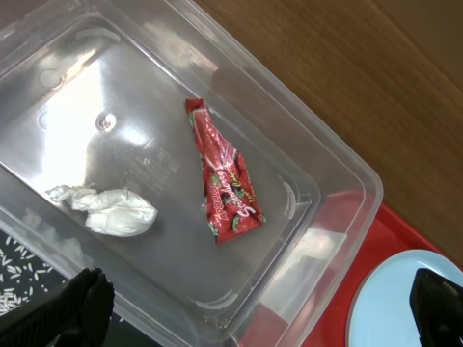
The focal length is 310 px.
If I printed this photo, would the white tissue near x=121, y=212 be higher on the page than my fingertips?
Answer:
yes
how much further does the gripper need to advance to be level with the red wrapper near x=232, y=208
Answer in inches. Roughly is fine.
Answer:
7 inches
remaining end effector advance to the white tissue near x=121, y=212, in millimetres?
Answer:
137 millimetres
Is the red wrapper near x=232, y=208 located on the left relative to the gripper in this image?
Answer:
yes
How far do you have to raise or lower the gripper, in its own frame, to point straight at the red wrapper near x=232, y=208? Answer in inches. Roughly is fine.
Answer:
down: 3 inches
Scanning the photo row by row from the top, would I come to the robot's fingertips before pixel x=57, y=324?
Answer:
yes
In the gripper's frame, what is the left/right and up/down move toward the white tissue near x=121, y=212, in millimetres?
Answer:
left: 111 millimetres, down: 63 millimetres
